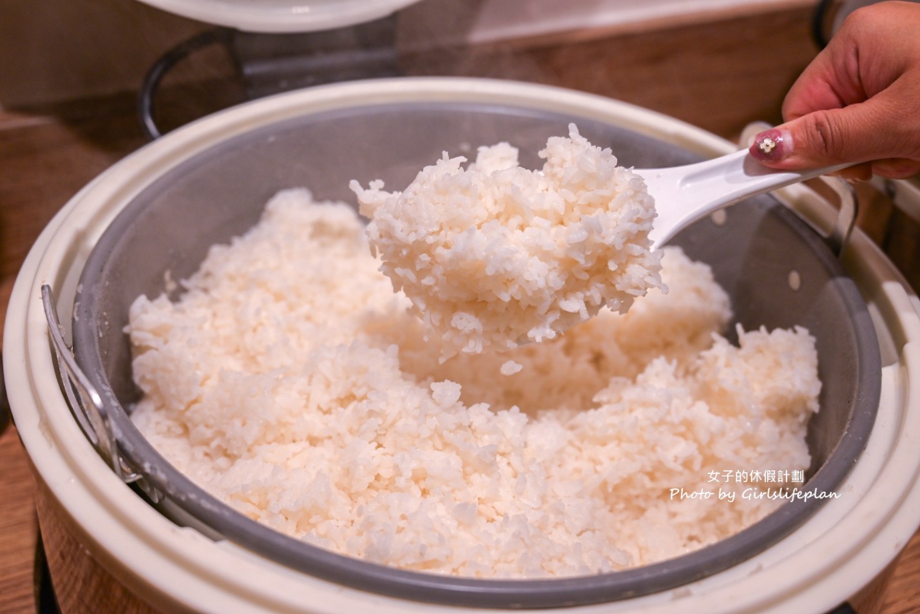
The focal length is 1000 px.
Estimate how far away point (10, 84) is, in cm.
55.2
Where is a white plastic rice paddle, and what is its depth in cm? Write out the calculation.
Location: (711, 188)
Opposite edges: (656, 203), (847, 164)
Size in the image = √((847 − 656)² + (203 − 164)²) = 195 px
Physical size ≈ 8.7 cm
Depth = focal length × physical size / size in the image = 1000 × 8.7 / 195 = 44.6 cm
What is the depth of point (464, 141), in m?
0.536
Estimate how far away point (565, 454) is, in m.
0.445
